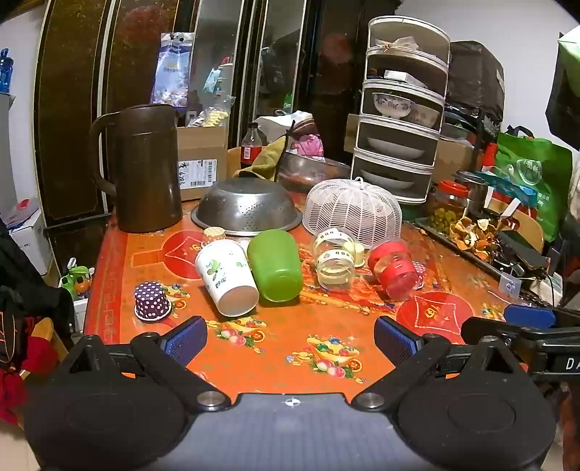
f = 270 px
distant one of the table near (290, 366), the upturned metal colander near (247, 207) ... the upturned metal colander
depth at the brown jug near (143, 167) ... 0.437 m
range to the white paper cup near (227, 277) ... 0.291 m
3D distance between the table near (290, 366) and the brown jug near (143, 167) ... 0.431 m
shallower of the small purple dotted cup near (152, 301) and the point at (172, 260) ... the small purple dotted cup near (152, 301)
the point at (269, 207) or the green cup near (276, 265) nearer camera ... the green cup near (276, 265)
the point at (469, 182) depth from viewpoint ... 0.568 m
